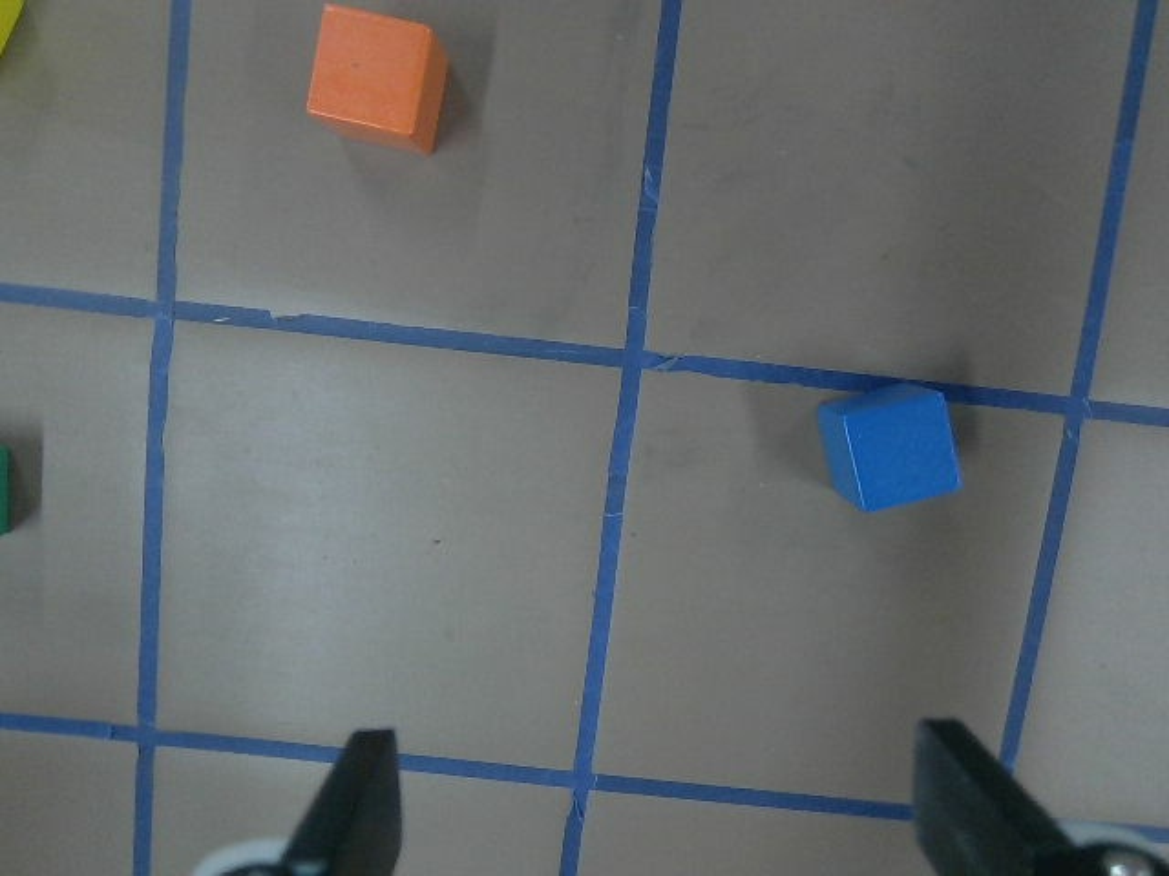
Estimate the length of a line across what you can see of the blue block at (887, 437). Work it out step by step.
Physical size ≈ 5.7 cm
Edge pixels: (876, 391), (904, 502)
Size in the image = √((904 - 876)² + (502 - 391)²) = 114 px
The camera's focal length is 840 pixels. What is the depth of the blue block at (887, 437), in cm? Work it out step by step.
Depth = focal length × physical size / size in the image = 840 × 5.7 / 114 = 42.0 cm
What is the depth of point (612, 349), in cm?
44.2
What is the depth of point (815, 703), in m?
0.47
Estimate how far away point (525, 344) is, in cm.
44.1
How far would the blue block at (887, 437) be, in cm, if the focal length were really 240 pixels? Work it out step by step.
Depth = focal length × physical size / size in the image = 240 × 5.7 / 114 = 12.0 cm
